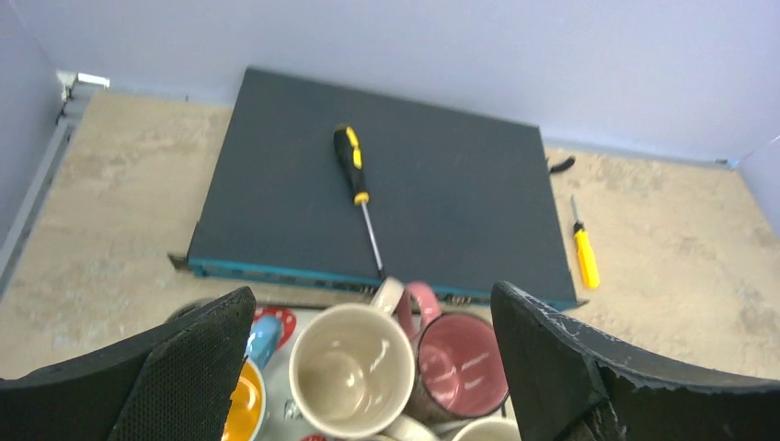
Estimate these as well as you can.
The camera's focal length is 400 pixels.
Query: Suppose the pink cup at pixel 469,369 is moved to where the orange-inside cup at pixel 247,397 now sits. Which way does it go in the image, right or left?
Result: Left.
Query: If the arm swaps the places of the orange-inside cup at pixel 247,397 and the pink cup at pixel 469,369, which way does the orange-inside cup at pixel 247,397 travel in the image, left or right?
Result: Right.
